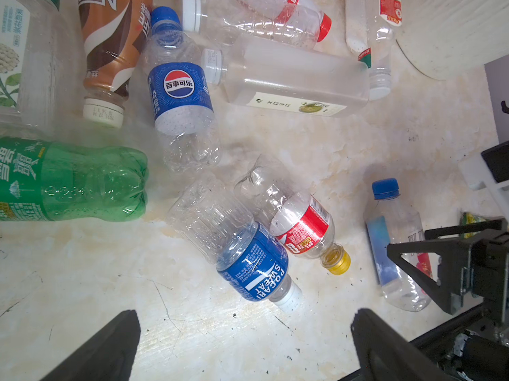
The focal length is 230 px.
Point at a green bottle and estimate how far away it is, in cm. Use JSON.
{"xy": [55, 180], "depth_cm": 16.7}
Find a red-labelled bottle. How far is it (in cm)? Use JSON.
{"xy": [301, 230], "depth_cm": 23.4}
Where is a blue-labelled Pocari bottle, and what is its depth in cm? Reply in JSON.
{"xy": [249, 261], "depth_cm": 20.8}
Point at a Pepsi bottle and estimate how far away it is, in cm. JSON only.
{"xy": [180, 88], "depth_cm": 20.5}
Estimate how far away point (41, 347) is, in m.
0.20
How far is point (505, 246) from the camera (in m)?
0.19
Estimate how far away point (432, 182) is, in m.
0.40
